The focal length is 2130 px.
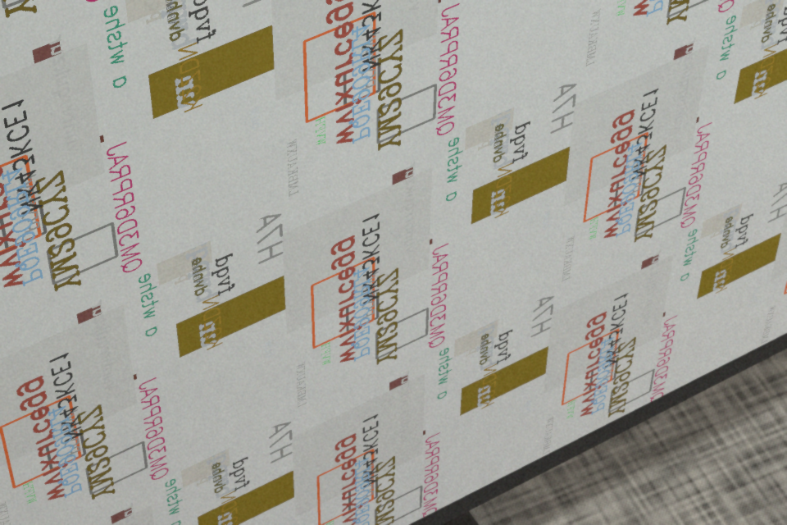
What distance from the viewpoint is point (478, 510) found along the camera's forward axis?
827mm

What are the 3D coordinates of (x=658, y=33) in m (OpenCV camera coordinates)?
(0.069, -0.060, 0.558)

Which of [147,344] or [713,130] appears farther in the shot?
[713,130]

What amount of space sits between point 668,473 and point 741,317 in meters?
0.159

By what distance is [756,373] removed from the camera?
0.871 metres

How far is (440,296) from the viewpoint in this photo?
1.931 ft

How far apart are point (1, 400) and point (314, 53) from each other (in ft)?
0.376

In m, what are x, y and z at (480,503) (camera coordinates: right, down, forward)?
(0.028, 0.077, 0.687)

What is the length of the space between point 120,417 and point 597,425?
19.9 cm

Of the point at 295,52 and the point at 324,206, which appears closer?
the point at 295,52

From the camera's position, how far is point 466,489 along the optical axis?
674 millimetres

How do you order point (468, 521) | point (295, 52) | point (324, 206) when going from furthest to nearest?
point (468, 521) → point (324, 206) → point (295, 52)

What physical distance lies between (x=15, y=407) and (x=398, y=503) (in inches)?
6.67

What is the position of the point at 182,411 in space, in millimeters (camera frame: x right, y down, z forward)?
(-55, 39, 560)

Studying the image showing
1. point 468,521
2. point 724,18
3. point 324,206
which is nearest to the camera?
point 324,206

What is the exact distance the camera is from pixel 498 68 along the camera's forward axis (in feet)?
1.742

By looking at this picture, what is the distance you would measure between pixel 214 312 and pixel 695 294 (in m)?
0.190

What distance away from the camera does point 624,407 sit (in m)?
0.693

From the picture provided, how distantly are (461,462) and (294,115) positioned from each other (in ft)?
0.627

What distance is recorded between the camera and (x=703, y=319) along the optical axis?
26.81 inches

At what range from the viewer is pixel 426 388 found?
61.8 cm

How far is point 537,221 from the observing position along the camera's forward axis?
23.18 inches
